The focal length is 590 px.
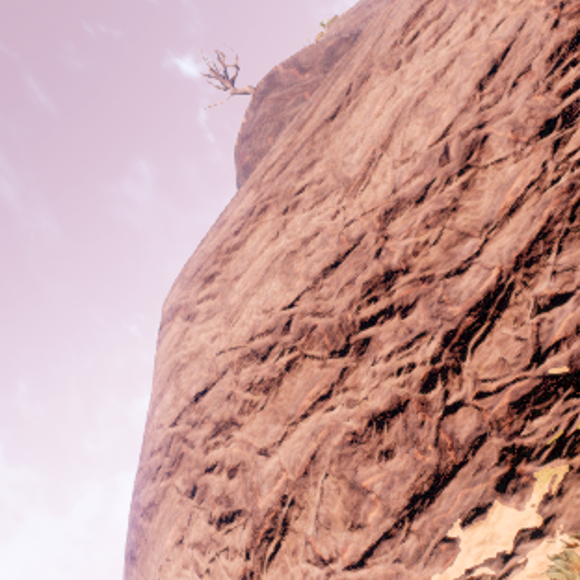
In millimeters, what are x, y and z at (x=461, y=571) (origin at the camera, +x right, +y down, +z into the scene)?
(1017, 1681, 3522)

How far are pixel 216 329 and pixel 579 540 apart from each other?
8.21 m

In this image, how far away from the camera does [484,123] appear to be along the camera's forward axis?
6.89 metres

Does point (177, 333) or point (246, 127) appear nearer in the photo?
point (177, 333)

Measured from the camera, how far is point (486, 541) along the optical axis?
3471mm

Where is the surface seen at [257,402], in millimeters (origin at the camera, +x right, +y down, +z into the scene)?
(-447, 1510, 7846)

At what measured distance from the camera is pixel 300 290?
871cm

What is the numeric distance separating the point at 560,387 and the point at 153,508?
6.99 meters

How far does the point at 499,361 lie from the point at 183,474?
5544 millimetres

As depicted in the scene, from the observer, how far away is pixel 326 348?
721 centimetres

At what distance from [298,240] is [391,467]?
5324 millimetres

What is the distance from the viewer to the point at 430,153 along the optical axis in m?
7.66

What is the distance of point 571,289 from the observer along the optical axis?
4242mm

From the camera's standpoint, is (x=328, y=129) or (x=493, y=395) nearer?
(x=493, y=395)

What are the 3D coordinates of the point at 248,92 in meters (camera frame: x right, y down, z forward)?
(-2.18, -9.90, 30.40)

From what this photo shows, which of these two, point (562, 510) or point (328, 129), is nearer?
point (562, 510)

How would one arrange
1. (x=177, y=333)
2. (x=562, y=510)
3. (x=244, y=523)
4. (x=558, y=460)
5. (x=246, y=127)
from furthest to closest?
(x=246, y=127) → (x=177, y=333) → (x=244, y=523) → (x=558, y=460) → (x=562, y=510)

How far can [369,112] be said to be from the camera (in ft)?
33.0

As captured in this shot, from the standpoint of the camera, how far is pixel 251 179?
15.0 metres

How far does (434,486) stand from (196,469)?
15.2 ft

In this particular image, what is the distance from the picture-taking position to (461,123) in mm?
7355

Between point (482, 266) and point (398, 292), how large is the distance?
1.23m

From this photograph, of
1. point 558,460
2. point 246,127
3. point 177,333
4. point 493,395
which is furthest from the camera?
point 246,127
